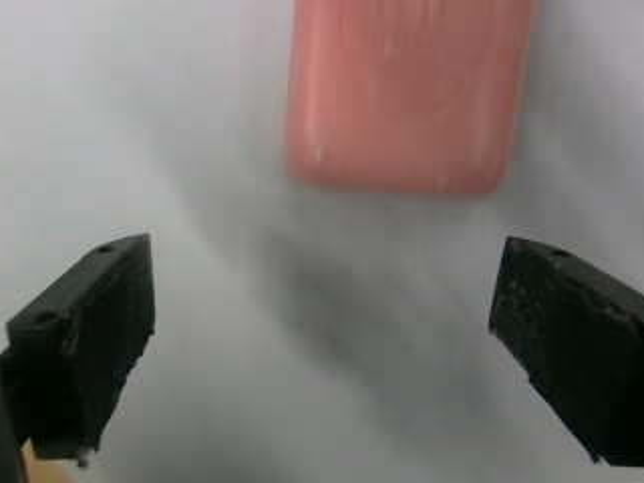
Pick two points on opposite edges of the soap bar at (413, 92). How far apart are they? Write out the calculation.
Actual size ≈ 5.1 cm
Edge pixels: (288, 84), (517, 100)
Apparent size = √((517 - 288)² + (100 - 84)²) = 230 px
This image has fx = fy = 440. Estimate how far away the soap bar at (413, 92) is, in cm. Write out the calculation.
Distance = focal length · actual size / apparent size = 440 · 5.1 / 230 = 9.8 cm
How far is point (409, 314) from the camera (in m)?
0.137
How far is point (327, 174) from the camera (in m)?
0.103
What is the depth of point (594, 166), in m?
0.124
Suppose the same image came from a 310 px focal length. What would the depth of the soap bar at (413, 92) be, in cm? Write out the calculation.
Distance = focal length · actual size / apparent size = 310 · 5.1 / 230 = 6.9 cm
